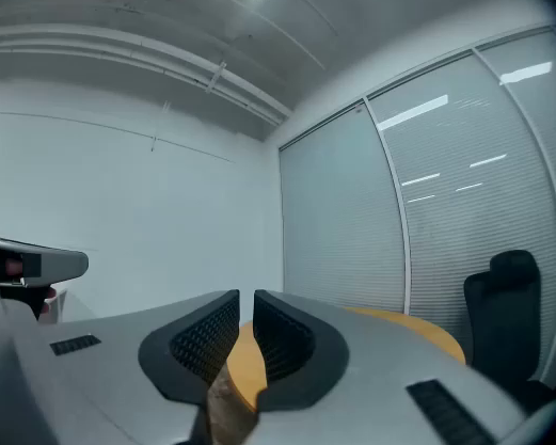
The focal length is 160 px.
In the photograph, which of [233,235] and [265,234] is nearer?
[233,235]

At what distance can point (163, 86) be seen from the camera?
1049 mm

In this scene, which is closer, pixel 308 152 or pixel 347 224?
pixel 347 224

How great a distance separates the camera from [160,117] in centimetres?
104.2

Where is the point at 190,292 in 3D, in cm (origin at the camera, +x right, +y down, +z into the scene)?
(-67.6, 57.7, 112.0)

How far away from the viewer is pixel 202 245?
1.24 metres

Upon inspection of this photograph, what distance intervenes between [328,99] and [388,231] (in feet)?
4.08

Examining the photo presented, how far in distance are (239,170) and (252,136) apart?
0.54m

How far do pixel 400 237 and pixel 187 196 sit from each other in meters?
1.58

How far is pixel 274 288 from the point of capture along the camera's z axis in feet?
5.07

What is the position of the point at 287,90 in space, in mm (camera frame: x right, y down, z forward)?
(170, -1616, 1626)

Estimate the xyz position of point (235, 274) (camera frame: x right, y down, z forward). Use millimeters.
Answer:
(-381, 485, 1414)

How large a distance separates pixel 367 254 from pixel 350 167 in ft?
2.12

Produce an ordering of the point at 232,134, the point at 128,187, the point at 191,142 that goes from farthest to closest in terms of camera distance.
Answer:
the point at 232,134, the point at 191,142, the point at 128,187

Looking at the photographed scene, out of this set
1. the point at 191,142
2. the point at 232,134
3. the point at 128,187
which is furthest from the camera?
the point at 232,134

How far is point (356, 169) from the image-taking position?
113.1cm

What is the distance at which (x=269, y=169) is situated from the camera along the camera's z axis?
5.767 feet

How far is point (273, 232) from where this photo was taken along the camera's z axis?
162.7 centimetres

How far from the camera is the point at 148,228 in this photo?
961mm

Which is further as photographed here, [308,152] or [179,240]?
[308,152]

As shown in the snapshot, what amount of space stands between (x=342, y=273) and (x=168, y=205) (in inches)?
56.22

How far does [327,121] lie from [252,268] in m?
1.55

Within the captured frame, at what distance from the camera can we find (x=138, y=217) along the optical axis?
2.996 ft
